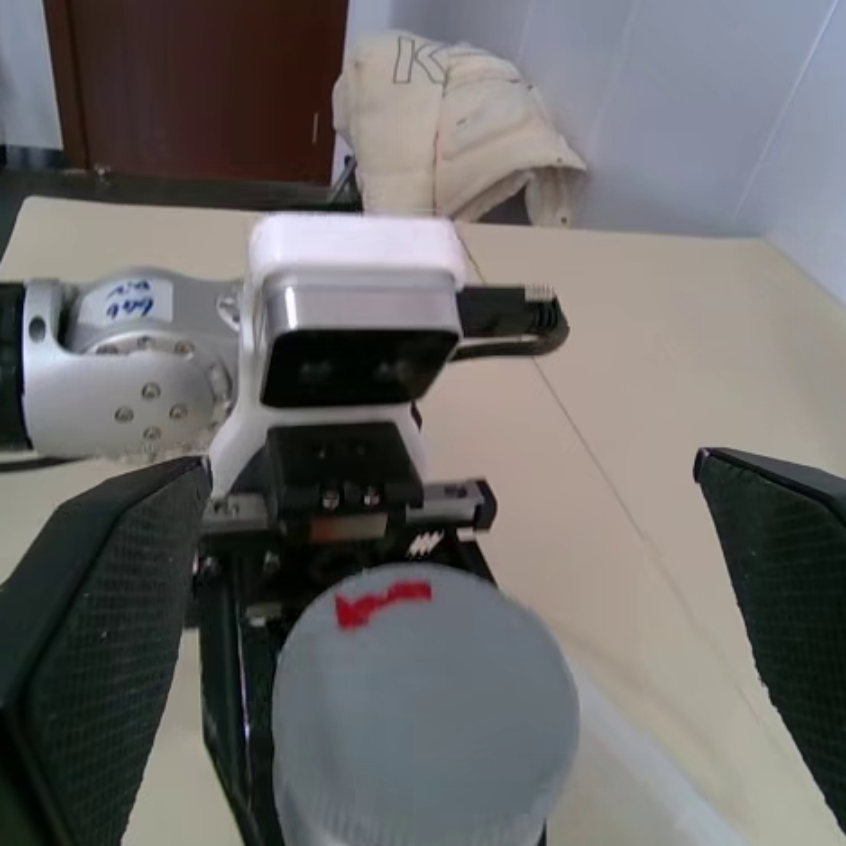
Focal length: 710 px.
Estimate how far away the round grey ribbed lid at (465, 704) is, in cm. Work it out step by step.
Actual size ≈ 4.7 cm
Edges: (273, 704), (578, 704)
Apparent size = 578 - 273 = 305 px
Depth = focal length · actual size / apparent size = 710 · 4.7 / 305 = 10.9 cm
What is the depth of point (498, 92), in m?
1.20
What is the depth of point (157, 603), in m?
0.08
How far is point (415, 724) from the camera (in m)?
0.10
